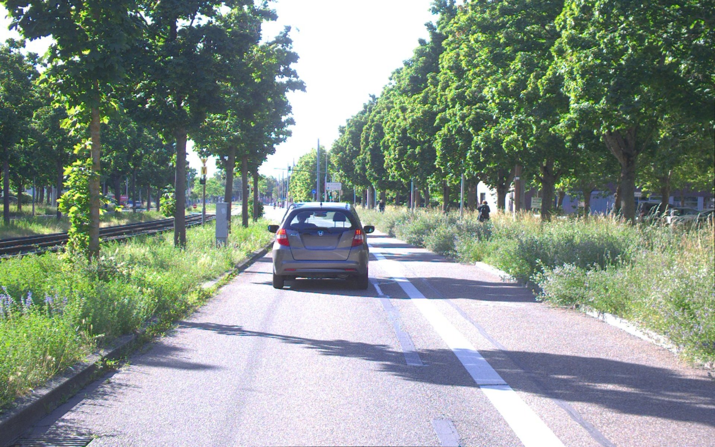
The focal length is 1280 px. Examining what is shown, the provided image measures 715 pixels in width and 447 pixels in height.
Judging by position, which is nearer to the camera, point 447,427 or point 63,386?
point 447,427

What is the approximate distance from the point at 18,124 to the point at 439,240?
87.1 feet

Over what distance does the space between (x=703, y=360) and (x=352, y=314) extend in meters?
6.27

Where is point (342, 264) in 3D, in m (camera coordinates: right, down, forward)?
(-0.20, 0.75, 21.07)

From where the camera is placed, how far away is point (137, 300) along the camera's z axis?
13.6 m

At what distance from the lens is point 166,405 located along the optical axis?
31.7 ft

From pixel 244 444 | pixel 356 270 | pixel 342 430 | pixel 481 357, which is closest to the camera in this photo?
pixel 244 444

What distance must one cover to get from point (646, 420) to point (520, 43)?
1407 inches

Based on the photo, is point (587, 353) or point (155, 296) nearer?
point (587, 353)

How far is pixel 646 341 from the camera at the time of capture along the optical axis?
1426 centimetres

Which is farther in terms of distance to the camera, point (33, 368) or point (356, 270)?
point (356, 270)

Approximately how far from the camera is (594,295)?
16.7 m

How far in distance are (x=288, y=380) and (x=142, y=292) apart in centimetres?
453

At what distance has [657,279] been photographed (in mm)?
16022

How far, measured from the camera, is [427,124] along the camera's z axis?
65.2m

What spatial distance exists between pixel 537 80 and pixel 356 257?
24.2 metres

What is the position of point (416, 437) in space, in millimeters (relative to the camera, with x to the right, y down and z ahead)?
(399, 1423, 8356)

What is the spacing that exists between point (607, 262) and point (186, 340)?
24.3 feet

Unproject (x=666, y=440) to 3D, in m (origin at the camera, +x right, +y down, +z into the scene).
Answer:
(2.03, 1.43, 8.31)

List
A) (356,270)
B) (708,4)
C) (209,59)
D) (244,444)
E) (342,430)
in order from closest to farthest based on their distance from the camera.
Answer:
(244,444) < (342,430) < (356,270) < (209,59) < (708,4)

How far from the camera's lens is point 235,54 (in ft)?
92.5

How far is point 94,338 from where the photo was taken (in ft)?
39.1

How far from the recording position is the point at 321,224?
74.7ft
